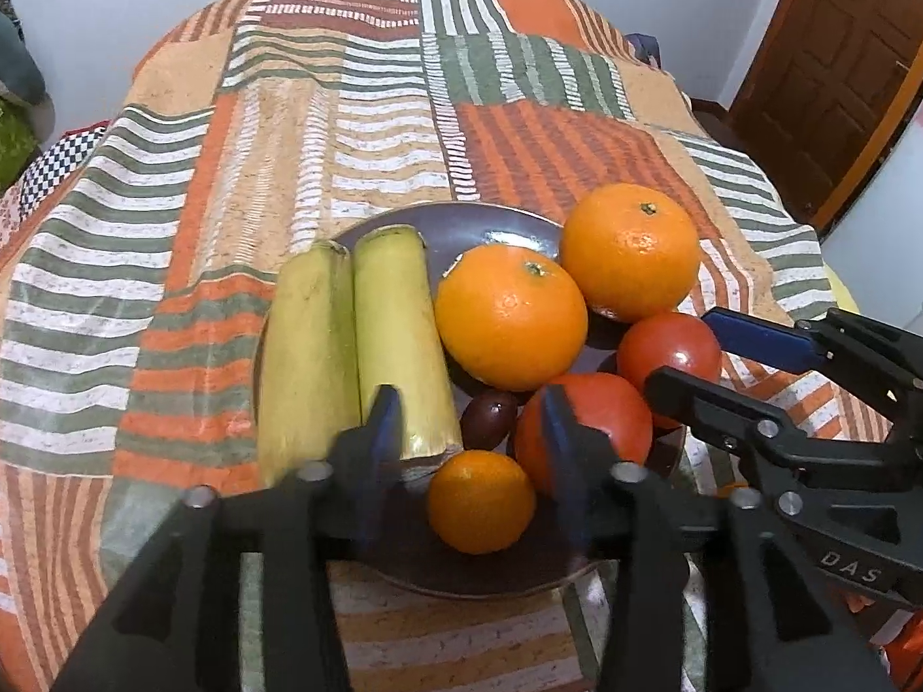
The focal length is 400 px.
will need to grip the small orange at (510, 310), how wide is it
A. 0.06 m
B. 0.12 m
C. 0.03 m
A. 0.06 m
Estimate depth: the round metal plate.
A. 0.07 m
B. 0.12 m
B. 0.12 m
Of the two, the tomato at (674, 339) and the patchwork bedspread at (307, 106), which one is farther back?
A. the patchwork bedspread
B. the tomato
A. the patchwork bedspread
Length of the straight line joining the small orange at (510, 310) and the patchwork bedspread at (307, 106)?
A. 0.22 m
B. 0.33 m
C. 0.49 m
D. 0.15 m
A. 0.22 m
